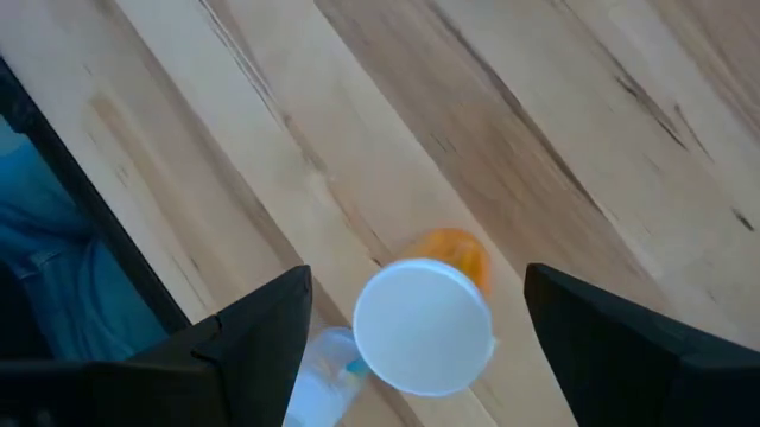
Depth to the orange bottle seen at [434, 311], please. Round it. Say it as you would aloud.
Twelve centimetres.
